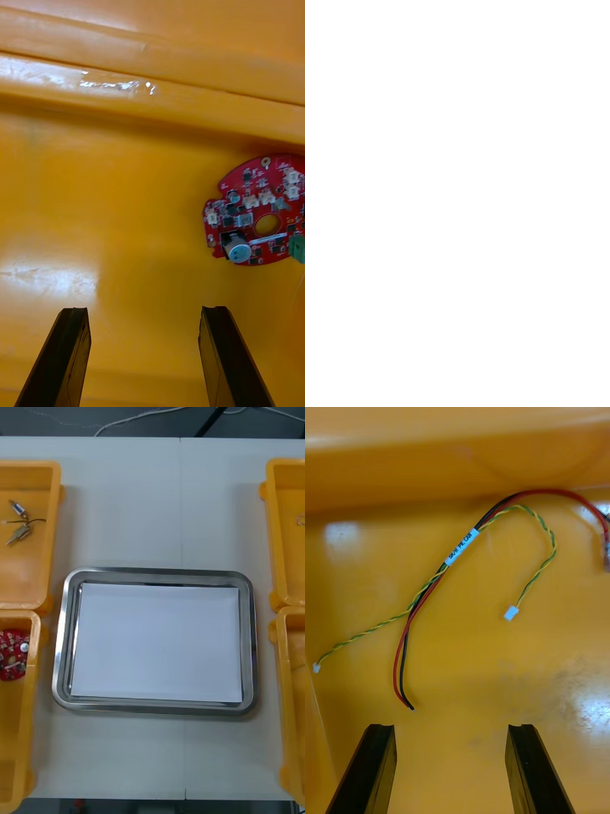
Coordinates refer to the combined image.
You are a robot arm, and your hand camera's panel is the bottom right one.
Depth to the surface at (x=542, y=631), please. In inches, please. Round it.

Around 6 inches

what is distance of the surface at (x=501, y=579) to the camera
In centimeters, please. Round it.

Around 14 centimeters

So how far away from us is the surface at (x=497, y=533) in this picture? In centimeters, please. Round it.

Around 14 centimeters

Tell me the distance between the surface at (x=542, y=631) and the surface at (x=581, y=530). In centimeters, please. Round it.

Around 6 centimeters

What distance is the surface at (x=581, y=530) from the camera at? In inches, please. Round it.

Around 5 inches

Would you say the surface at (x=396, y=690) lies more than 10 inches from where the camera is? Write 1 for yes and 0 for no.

0

